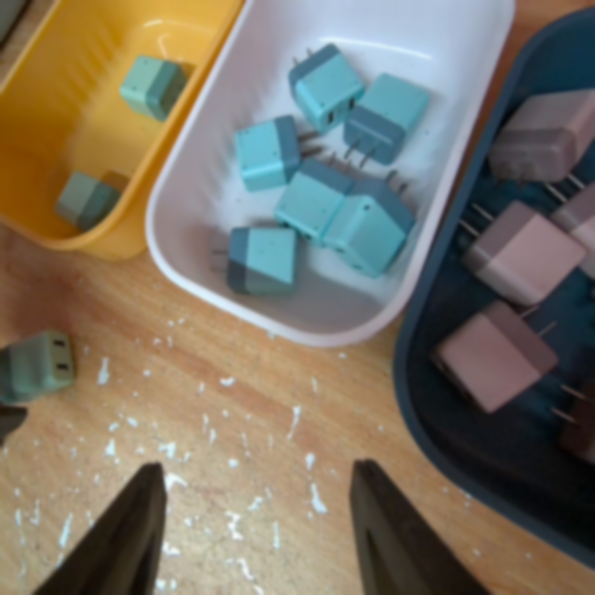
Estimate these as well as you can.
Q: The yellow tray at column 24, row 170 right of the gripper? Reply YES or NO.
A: NO.
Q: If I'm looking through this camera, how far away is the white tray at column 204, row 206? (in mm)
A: 262 mm.
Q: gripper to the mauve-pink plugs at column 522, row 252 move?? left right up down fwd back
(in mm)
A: Right: 149 mm, then up: 21 mm, then forward: 116 mm.
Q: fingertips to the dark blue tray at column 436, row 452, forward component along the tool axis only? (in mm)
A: 38 mm.
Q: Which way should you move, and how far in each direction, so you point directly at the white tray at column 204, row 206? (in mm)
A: Left: 44 mm, then up: 26 mm.
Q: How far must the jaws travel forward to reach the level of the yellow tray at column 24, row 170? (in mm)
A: 245 mm.
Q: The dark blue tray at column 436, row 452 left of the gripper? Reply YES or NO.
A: NO.
